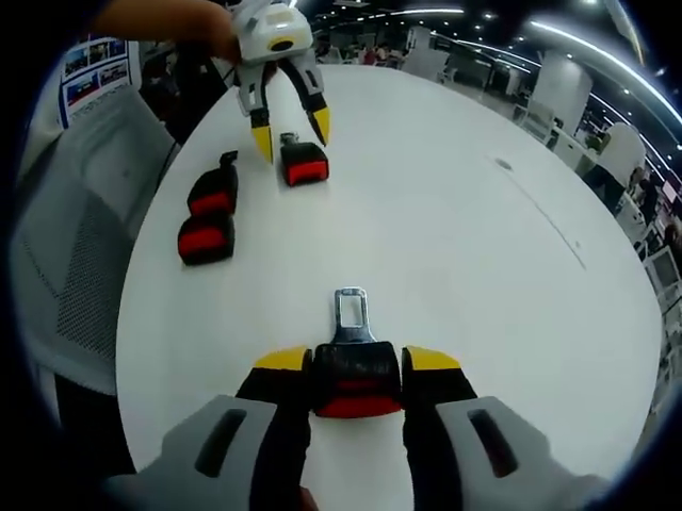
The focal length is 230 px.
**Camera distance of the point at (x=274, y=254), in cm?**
around 19.2 cm

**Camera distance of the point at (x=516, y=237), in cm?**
around 24.3 cm

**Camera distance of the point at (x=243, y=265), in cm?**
around 18.1 cm

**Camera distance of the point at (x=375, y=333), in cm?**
around 15.6 cm

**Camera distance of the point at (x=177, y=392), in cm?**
around 10.6 cm

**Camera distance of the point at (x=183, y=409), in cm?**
around 9.9 cm

